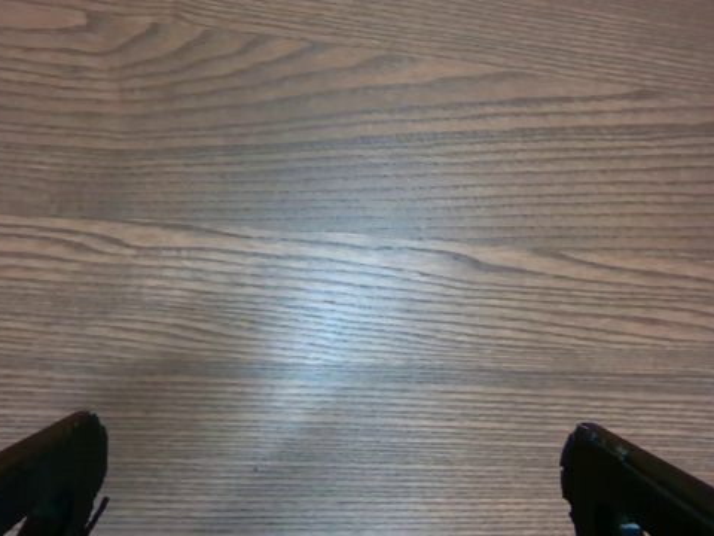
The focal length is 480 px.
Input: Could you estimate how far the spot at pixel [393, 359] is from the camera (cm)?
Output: 27.0 centimetres.
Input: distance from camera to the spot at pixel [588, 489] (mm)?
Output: 88 millimetres.
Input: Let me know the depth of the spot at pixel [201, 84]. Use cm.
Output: 27.4 centimetres.
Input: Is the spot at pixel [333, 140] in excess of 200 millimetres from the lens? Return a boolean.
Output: True
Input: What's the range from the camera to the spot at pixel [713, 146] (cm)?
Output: 34.3 centimetres.
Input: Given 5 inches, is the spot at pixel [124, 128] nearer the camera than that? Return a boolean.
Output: False
